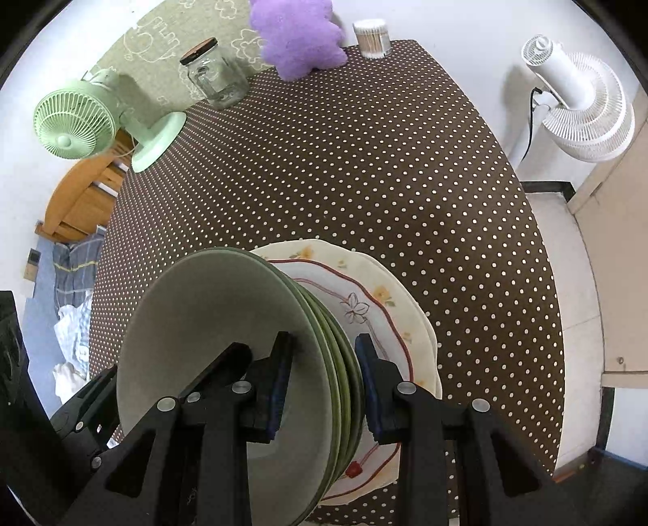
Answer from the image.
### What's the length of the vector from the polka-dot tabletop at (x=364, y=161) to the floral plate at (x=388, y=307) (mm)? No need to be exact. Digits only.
165

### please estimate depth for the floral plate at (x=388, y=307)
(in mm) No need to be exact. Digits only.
147

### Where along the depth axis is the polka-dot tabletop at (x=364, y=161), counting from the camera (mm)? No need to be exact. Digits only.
238

